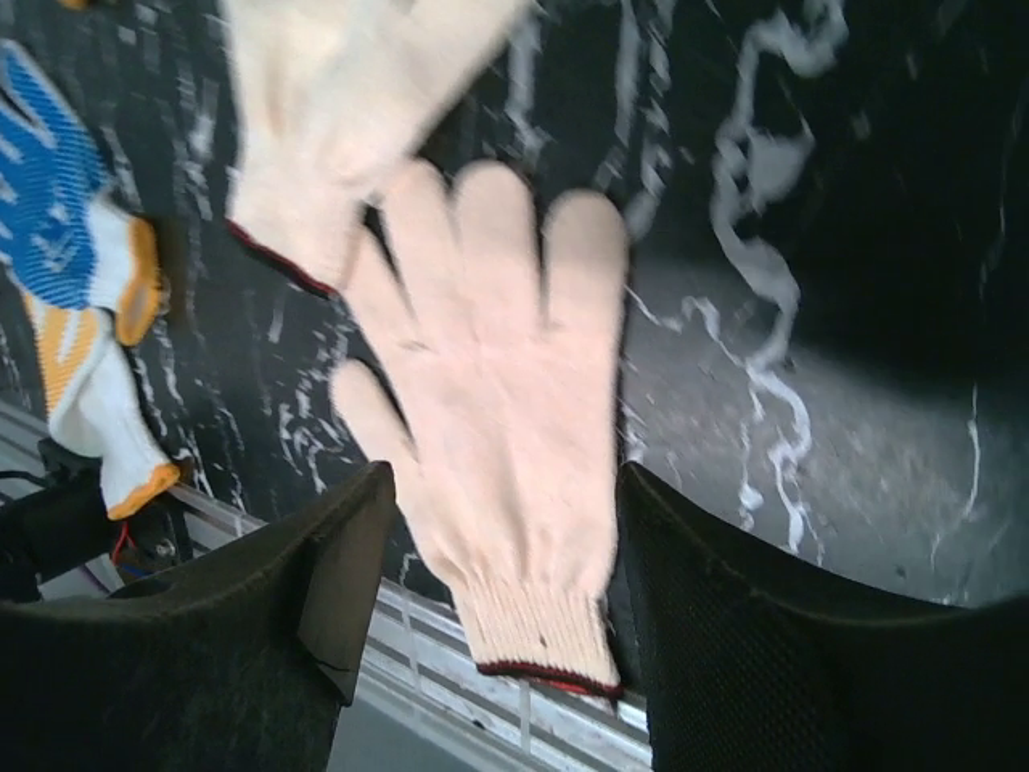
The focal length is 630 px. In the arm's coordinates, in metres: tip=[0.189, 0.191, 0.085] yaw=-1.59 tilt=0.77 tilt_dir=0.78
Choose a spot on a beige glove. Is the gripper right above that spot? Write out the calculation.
Beige glove: at (499, 357)
Spot straight below the gripper: (638, 387)
Gap right in the picture ≈ -0.051 m
Gap up in the picture ≈ 0.002 m
Picture right, in the arm's axes = (cos(yaw), sin(yaw)) = (cos(-1.59), sin(-1.59)) = (-0.019, -1.000)
Picture up, in the arm's axes = (-sin(yaw), cos(yaw)) = (1.000, -0.019)
Move = gap right · picture right + gap up · picture up = -0.051 · (-0.019, -1.000) + 0.002 · (1.000, -0.019) = (0.003, 0.051) m
Target = tip + move = (0.189, 0.191) + (0.003, 0.051) = (0.192, 0.242) m
Distance to move = √(0.003² + 0.051²) = 0.051 m
Lined up (within 0.02 m)? 0.051 ≥ 0.02, so no
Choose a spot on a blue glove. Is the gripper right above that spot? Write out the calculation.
Blue glove: at (76, 253)
Spot straight below the gripper: (638, 387)
Gap right in the picture ≈ -0.354 m
Gap up in the picture ≈ 0.017 m
Picture right, in the arm's axes = (cos(yaw), sin(yaw)) = (cos(-1.59), sin(-1.59)) = (-0.019, -1.000)
Picture up, in the arm's axes = (-sin(yaw), cos(yaw)) = (1.000, -0.019)
Move = gap right · picture right + gap up · picture up = -0.354 · (-0.019, -1.000) + 0.017 · (1.000, -0.019) = (0.024, 0.354) m
Target = tip + move = (0.189, 0.191) + (0.024, 0.354) = (0.213, 0.545) m
Distance to move = √(0.024² + 0.354²) = 0.355 m
Lined up (within 0.02 m)? 0.355 ≥ 0.02, so no
